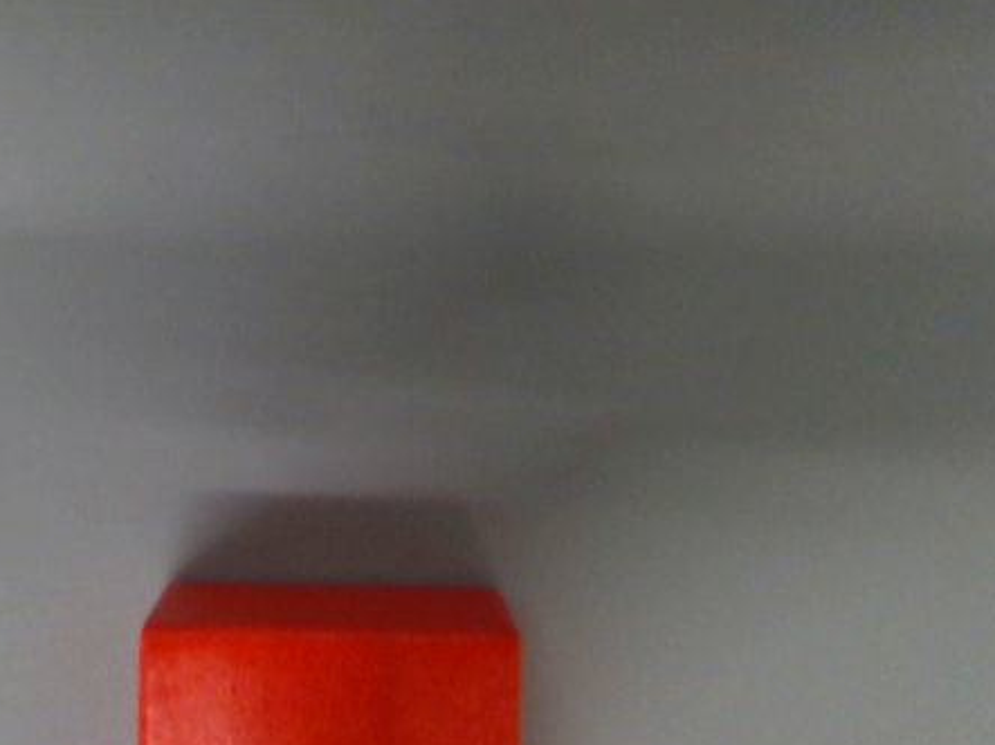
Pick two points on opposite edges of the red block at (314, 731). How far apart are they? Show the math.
Actual size: about 4.4 cm
Endpoints: (140, 731), (519, 731)
Size in the image = 519 - 140 = 379 px
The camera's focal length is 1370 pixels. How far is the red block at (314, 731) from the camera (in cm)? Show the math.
Distance from the camera = focal length * actual size / size in the image = 1370 * 4.4 / 379 = 15.9 cm
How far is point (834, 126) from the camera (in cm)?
17.1
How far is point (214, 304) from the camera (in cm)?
17.4
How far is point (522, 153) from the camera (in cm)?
17.2
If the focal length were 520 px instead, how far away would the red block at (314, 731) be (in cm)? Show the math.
Distance from the camera = focal length * actual size / size in the image = 520 * 4.4 / 379 = 6.0 cm
